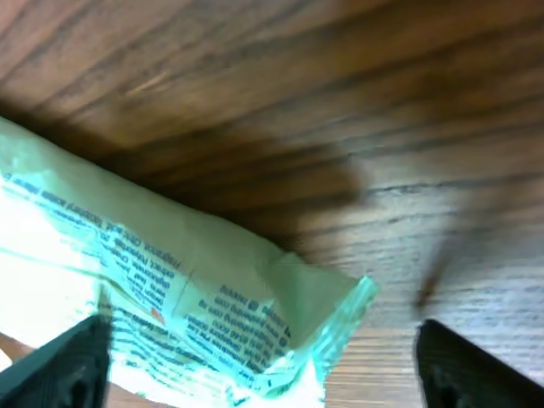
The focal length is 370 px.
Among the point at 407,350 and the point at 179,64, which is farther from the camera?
the point at 407,350

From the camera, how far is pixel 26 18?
0.07 meters

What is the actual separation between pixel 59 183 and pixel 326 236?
0.208 feet

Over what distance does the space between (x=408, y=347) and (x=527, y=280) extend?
0.04 meters

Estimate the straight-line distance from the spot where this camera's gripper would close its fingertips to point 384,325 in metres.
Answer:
0.04

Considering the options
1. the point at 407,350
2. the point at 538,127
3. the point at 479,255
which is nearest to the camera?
the point at 538,127

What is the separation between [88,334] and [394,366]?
3.60 inches

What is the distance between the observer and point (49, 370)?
7.0 cm

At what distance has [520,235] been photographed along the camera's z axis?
3.04 inches

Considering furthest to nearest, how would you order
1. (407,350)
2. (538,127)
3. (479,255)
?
(407,350) → (479,255) → (538,127)

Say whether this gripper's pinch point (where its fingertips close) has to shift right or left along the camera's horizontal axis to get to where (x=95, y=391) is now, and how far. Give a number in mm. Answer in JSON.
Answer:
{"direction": "left", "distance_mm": 42}

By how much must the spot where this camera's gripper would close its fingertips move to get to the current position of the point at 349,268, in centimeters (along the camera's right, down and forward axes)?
(2.0, -1.8, 0.1)

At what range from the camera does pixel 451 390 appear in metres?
0.08

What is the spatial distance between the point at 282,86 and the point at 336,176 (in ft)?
0.07

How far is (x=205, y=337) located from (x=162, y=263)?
0.02 meters

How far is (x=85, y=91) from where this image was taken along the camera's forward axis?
0.08 m

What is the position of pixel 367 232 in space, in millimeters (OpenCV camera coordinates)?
(23, 7, 87)

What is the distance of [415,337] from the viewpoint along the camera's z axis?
107 millimetres

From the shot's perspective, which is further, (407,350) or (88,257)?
(407,350)

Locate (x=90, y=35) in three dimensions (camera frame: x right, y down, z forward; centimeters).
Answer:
(-3.6, -3.4, 7.2)

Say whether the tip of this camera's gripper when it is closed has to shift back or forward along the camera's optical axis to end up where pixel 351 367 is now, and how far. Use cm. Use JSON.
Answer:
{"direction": "forward", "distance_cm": 3.0}

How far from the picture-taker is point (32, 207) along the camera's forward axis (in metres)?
0.09

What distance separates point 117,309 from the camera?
0.309 feet

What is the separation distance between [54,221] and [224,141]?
4.4 centimetres

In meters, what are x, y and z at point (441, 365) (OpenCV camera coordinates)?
(0.038, 0.036, 0.083)

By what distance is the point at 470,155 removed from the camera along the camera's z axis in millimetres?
69
